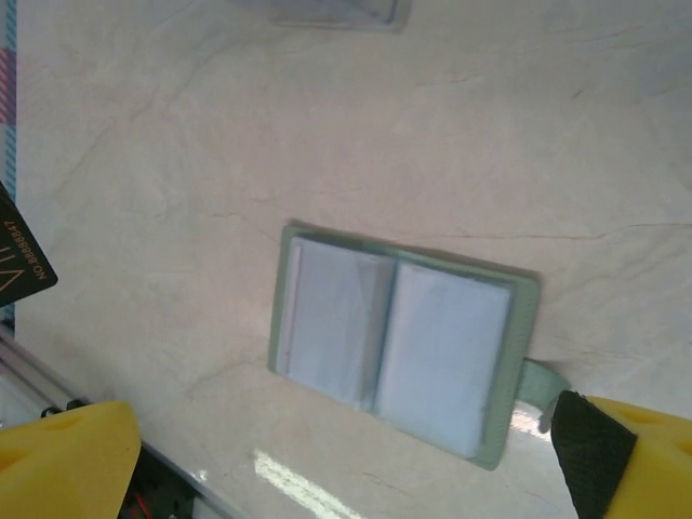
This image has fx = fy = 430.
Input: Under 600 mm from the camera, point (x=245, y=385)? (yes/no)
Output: Yes
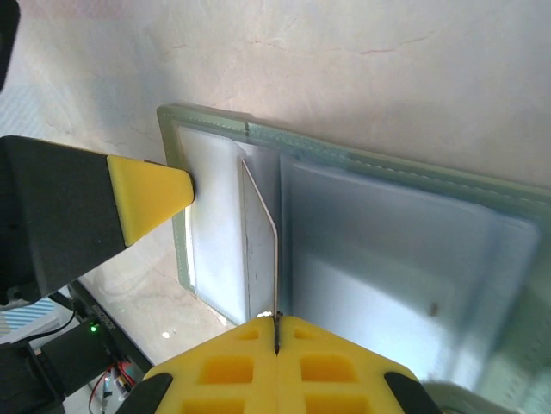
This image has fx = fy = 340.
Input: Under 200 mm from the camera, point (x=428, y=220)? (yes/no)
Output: Yes
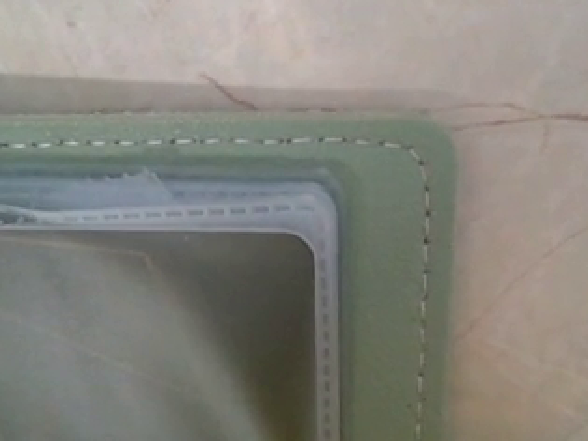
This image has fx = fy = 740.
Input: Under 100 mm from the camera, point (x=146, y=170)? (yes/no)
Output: Yes
